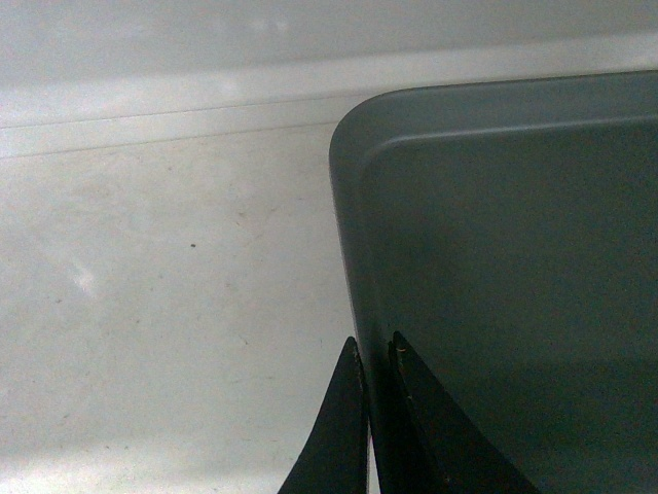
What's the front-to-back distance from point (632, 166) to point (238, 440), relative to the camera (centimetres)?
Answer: Compared with point (632, 166), point (238, 440) is farther from the lens by 3.4cm.
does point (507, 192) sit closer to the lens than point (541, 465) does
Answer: No
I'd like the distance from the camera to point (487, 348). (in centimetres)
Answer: From where the picture was taken, point (487, 348) is about 10.5cm away.
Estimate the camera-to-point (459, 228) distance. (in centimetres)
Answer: Point (459, 228) is at a depth of 12.6cm.
